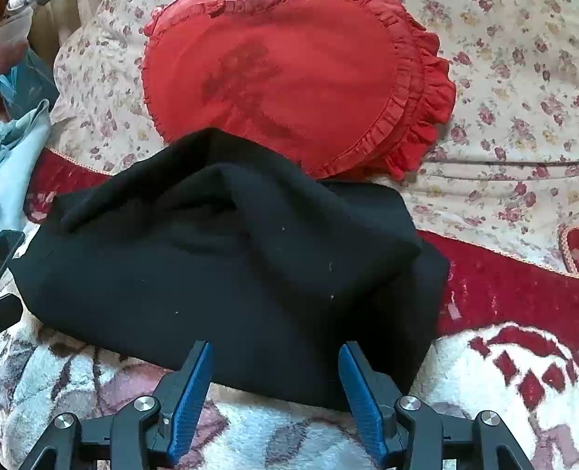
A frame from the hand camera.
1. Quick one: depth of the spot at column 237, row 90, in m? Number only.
0.303
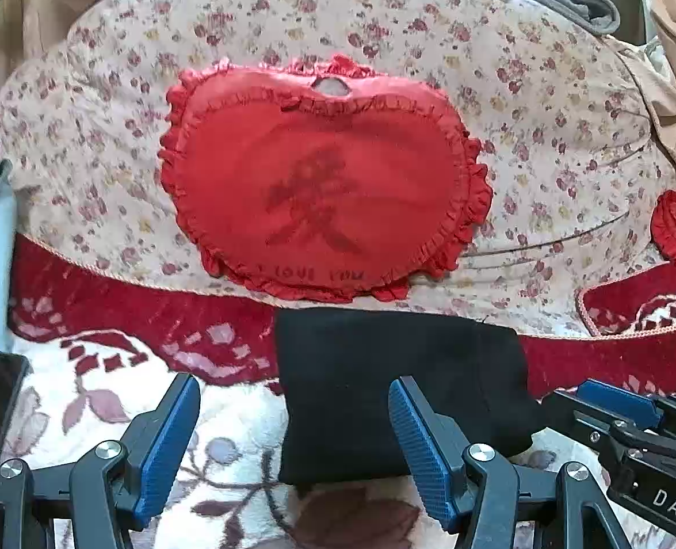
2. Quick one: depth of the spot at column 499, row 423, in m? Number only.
0.240
